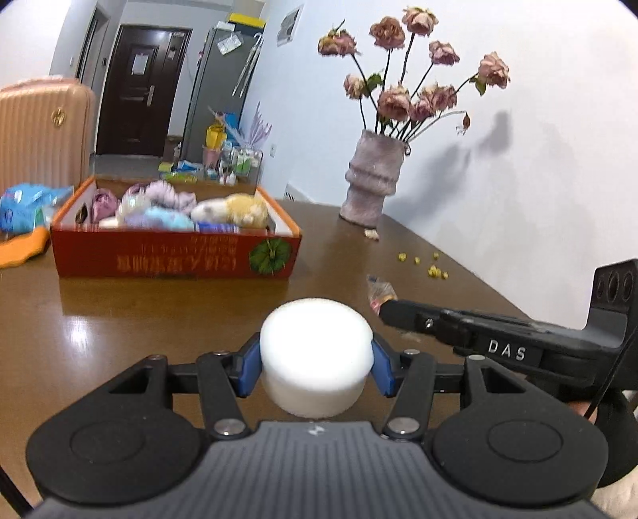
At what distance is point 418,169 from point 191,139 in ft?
8.583

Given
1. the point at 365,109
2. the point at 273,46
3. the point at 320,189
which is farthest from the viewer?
the point at 273,46

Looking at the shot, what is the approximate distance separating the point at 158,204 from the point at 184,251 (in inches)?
6.74

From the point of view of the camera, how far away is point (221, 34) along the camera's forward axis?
2.172m

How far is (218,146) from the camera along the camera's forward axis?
2.460m

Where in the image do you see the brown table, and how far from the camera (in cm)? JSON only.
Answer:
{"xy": [120, 339], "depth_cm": 23.4}

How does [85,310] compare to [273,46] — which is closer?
[85,310]

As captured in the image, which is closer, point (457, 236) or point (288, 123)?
point (457, 236)

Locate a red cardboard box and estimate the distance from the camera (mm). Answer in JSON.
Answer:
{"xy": [176, 259], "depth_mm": 327}

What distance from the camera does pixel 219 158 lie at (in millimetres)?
2271

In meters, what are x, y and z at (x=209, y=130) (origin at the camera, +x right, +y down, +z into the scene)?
(-1.017, -1.271, 2.451)

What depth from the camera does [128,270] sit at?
12.02 inches

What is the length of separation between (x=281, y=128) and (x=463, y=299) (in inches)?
67.32

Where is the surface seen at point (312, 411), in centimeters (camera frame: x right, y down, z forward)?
(-0.3, 6.6, 12.5)

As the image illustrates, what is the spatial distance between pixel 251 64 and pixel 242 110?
51.3cm

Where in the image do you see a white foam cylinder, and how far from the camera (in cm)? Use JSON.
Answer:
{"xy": [315, 353], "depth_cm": 12.5}

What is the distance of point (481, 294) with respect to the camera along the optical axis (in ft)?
1.888

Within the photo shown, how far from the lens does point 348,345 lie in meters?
0.129

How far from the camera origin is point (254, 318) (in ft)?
1.073

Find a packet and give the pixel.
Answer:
[381, 294]

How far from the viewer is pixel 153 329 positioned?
0.860ft
